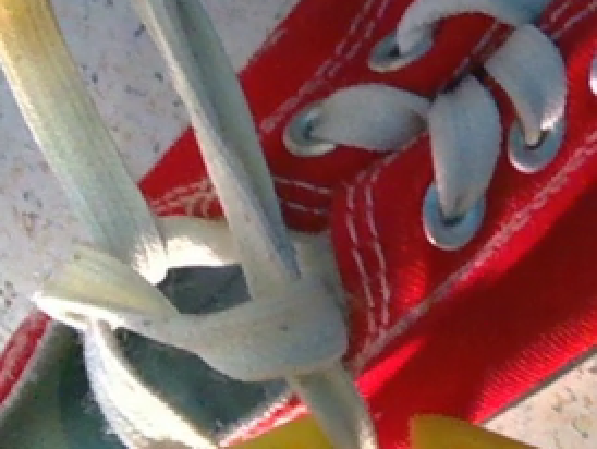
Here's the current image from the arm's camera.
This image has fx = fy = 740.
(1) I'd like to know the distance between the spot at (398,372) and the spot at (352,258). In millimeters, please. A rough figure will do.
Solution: 35 mm
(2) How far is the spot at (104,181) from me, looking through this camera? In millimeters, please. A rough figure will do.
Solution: 87 mm
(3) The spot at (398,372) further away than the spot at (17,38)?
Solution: Yep
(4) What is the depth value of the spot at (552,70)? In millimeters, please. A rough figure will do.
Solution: 84 mm
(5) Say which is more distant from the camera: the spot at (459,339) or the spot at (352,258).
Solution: The spot at (459,339)
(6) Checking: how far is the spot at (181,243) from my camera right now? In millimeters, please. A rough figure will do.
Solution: 90 mm
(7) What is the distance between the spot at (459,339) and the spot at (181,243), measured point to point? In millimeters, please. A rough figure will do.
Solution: 45 mm
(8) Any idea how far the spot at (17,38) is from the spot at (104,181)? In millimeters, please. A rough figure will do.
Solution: 19 mm
